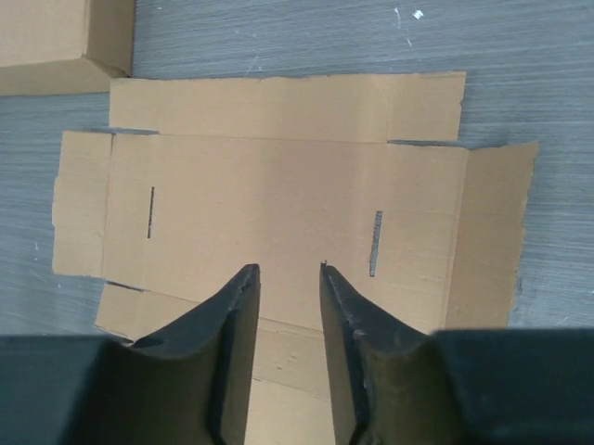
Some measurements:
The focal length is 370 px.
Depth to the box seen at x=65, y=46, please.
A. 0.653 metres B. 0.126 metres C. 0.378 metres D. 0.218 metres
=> C
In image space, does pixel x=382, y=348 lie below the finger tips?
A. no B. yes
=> B
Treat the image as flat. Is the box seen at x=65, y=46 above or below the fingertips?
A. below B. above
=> B
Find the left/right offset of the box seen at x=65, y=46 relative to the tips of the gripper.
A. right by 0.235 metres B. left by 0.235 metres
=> B
